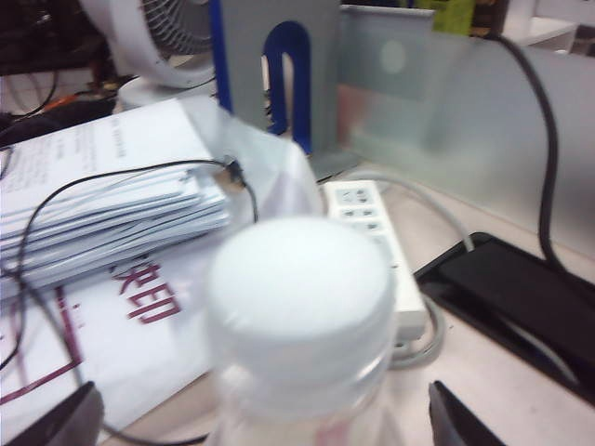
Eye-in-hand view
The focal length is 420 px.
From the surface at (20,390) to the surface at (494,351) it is 0.314 m.
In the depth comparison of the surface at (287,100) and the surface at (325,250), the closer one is the surface at (325,250).
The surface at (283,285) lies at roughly 0.079 m from the camera.
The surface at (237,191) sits 0.377 m from the camera.
